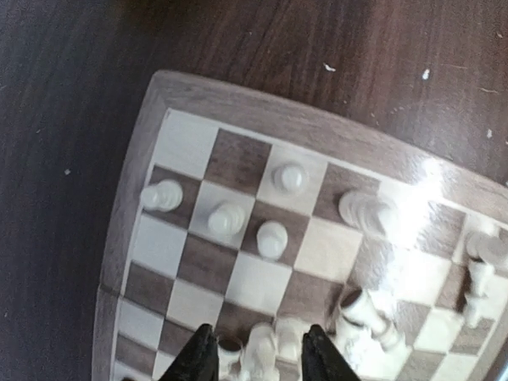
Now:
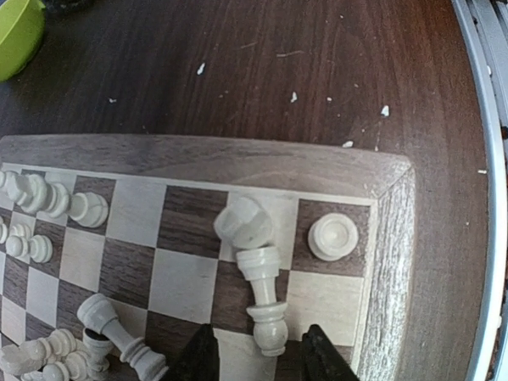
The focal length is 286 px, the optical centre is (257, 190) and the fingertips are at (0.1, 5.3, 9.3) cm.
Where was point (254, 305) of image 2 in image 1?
[471, 296]
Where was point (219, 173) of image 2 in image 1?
[464, 198]
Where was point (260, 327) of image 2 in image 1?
[470, 309]
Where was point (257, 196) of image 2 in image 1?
[481, 220]
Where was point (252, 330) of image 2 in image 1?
[461, 310]
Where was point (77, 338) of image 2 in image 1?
[306, 323]
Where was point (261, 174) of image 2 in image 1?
[487, 206]
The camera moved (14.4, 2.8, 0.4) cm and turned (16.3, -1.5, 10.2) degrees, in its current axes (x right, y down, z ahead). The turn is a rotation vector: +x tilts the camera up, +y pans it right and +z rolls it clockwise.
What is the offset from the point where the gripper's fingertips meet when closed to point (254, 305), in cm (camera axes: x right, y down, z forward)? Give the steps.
Same point in image 1: (471, 296)
Lens distortion: too large to triangulate
Depth ≈ 10.3 cm
Right of the camera ≈ -0.1 cm
Down from the camera ≈ 4.4 cm
From the fingertips = (right, down, depth) − fingertips = (-0.1, 4.4, 10.3) − (0.1, 5.3, 9.3) = (-0.2, -0.9, 1.0) cm
Would the fingertips close on that exact spot? maybe
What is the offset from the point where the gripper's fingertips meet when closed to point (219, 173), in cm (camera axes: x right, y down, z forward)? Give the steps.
Same point in image 1: (464, 198)
Lens distortion: too large to triangulate
Depth ≈ 12.7 cm
Right of the camera = (x − centre x) × depth ÷ focal length = (219 − 257) × 12.7 ÷ 286 = -1.7 cm
Down from the camera = (y − centre y) × depth ÷ focal length = (173 − 190) × 12.7 ÷ 286 = -0.8 cm
From the fingertips = (right, down, depth) − fingertips = (-1.7, -0.8, 12.7) − (0.1, 5.3, 9.3) = (-1.8, -6.1, 3.4) cm
Would the fingertips close on that exact spot? no
